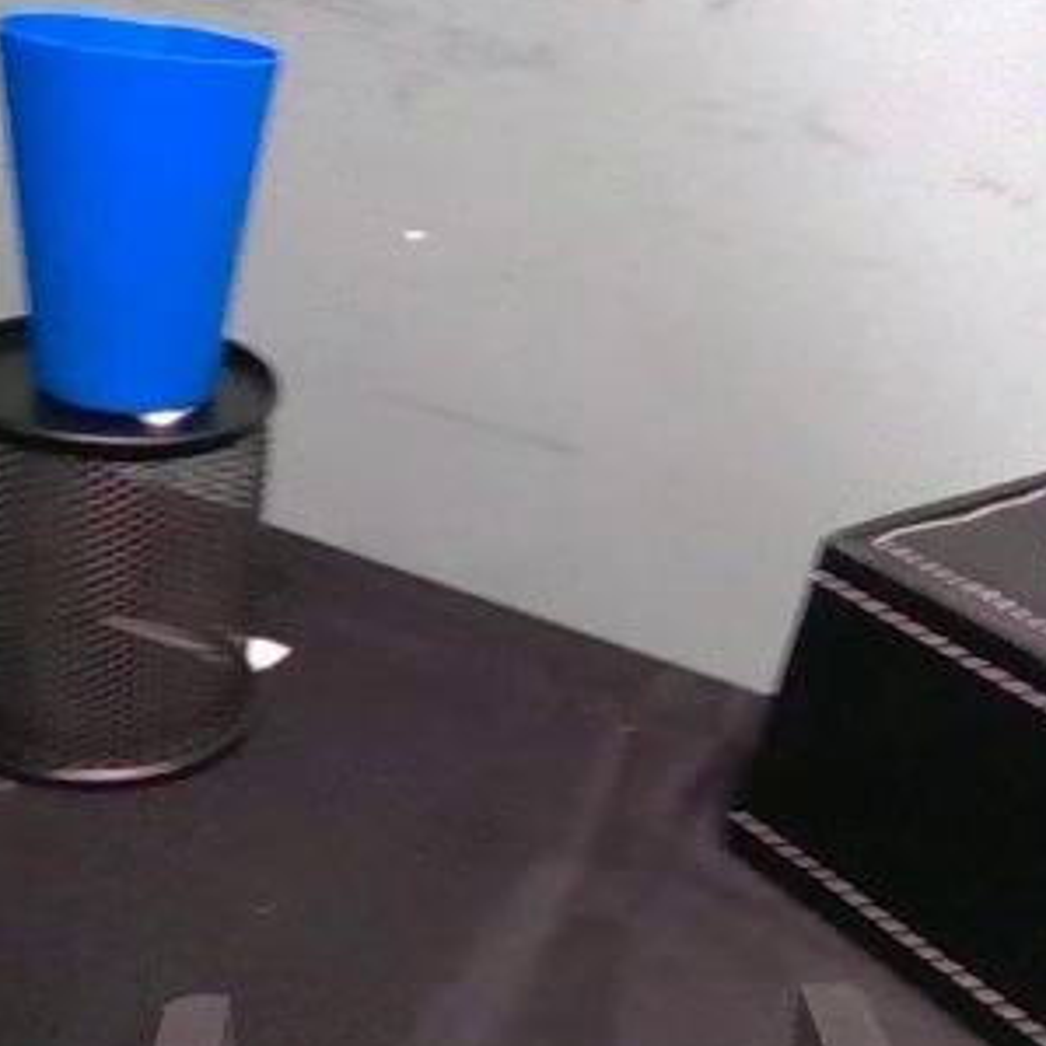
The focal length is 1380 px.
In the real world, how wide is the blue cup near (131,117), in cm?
5.0 cm
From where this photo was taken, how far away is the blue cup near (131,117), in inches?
11.2 in
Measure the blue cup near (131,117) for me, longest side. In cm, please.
9.4 cm
